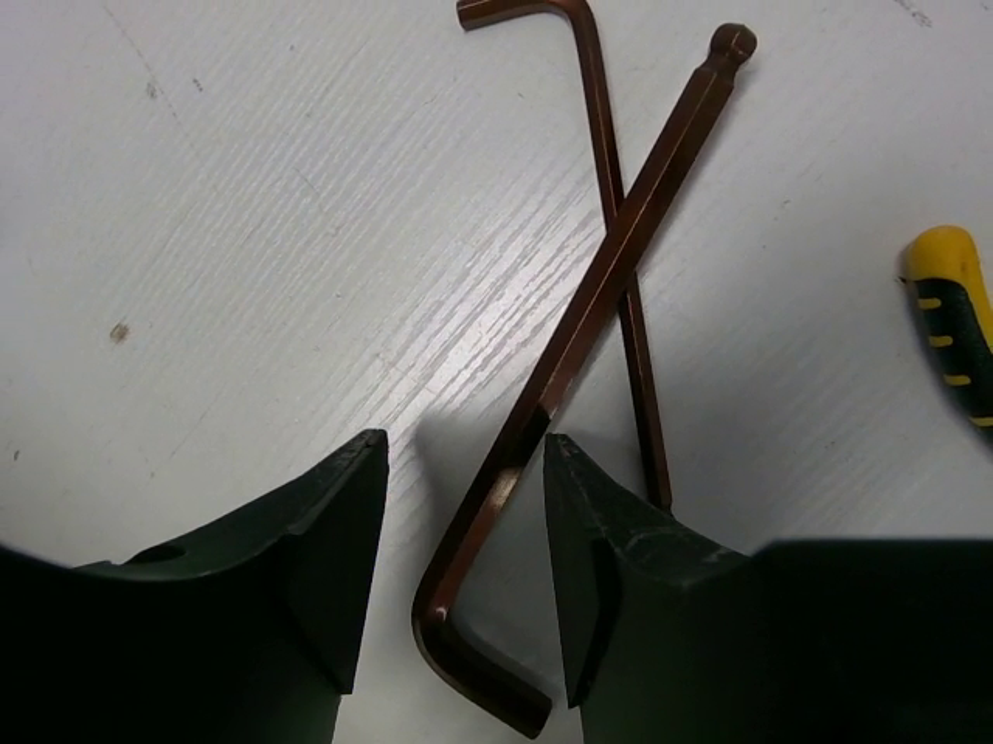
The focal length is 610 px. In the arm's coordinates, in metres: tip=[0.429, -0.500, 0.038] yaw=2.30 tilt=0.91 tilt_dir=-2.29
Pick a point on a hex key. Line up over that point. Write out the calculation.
Hex key: pixel (518, 704)
Where the gripper would land: (475, 440)
Gap right in the picture ≈ 0.013 m
Gap up in the picture ≈ -0.072 m
Picture right, in the arm's axes = (cos(yaw), sin(yaw)) = (cos(2.30), sin(2.30)) = (-0.666, 0.746)
Picture up, in the arm's axes = (-sin(yaw), cos(yaw)) = (-0.746, -0.666)
Move = gap right × picture right + gap up × picture up = 0.013 × (-0.666, 0.746) + (-0.072) × (-0.746, -0.666) = (0.045, 0.058) m
Goal = tip + move = (0.429, -0.500) + (0.045, 0.058) = (0.474, -0.442) m
Length of the move = √(0.045² + 0.058²) = 0.073 m
Already lined up (within 0.02 m)? 0.073 ≥ 0.02, so no
